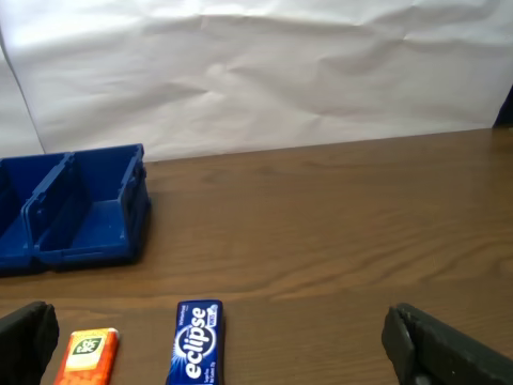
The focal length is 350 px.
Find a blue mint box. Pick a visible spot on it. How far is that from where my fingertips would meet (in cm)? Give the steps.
Where the fingertips would meet: pixel (225, 303), depth ~ 9.9 cm
Blue mint box: pixel (199, 335), depth ~ 26.7 cm
Ahead = object depth - fingertip depth = 26.7 - 9.9 = 16.8 cm
Right of the fingertips ~ -2.0 cm
Down from the fingertips ~ 7.6 cm
Total distance = sqrt(ahead**2 + right**2 + down**2) = sqrt(16.8**2 + (-2.0)**2 + 7.6**2) = 18.5 cm
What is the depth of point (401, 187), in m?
0.483
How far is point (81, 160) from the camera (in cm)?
47.3
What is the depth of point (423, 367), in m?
0.083
